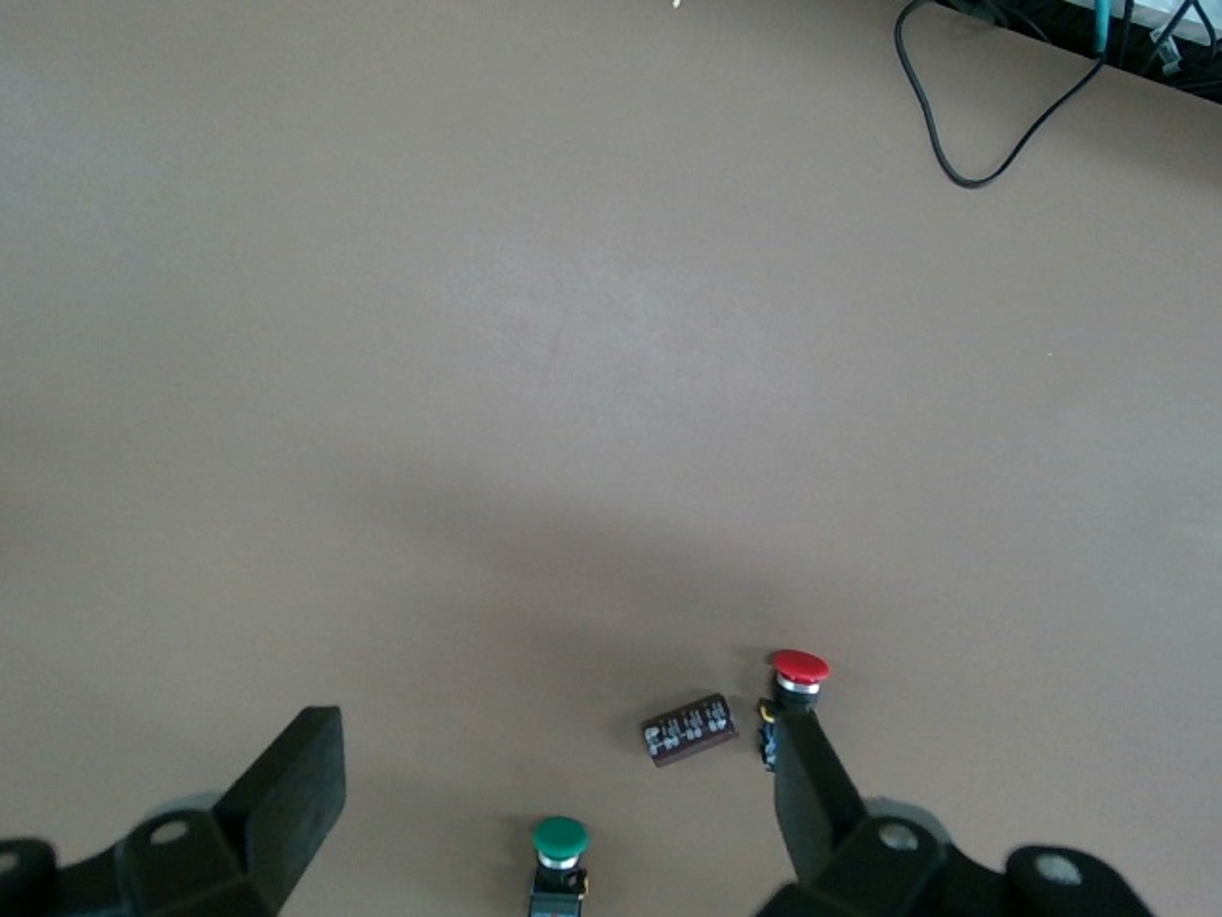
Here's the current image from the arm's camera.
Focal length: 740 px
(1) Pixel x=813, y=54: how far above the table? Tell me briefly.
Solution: Its height is 0 mm.
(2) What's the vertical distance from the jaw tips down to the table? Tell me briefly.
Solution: I'd estimate 357 mm.
